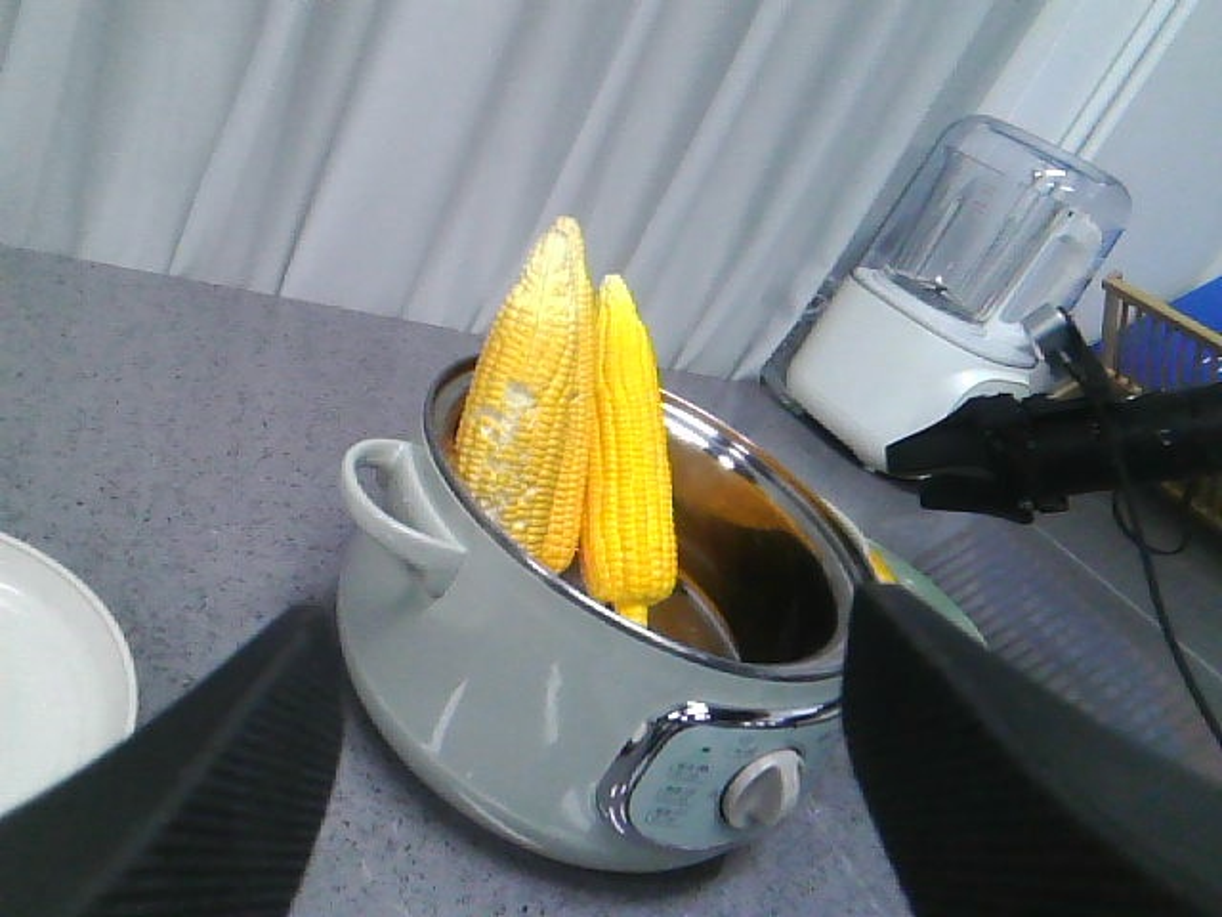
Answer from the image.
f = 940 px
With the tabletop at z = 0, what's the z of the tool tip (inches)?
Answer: ~10.1 inches
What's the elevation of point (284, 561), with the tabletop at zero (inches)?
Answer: ~0.0 inches
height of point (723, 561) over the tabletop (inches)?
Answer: ~3.2 inches
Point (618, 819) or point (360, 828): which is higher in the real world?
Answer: Point (618, 819)
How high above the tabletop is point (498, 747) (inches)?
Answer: ~2.5 inches
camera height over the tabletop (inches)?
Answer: ~12.9 inches
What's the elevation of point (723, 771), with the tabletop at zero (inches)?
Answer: ~3.7 inches
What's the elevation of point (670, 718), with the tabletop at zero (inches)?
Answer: ~4.3 inches
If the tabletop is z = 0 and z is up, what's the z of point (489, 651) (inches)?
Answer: ~3.7 inches
